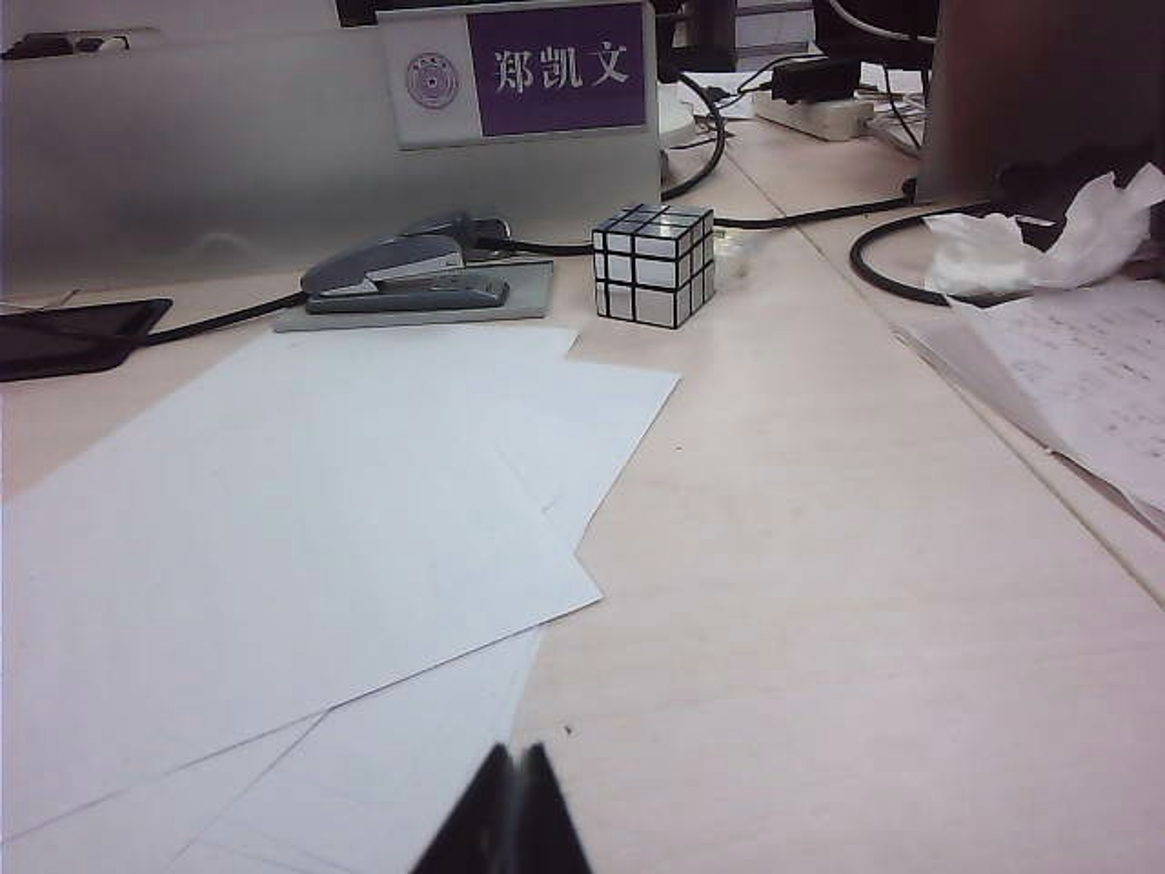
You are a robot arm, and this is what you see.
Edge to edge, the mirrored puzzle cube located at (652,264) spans 7 centimeters.
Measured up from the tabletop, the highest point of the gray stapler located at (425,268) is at 5 centimeters.
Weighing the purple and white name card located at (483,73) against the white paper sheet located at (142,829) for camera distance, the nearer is the white paper sheet.
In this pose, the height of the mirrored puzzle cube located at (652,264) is 6 centimeters.
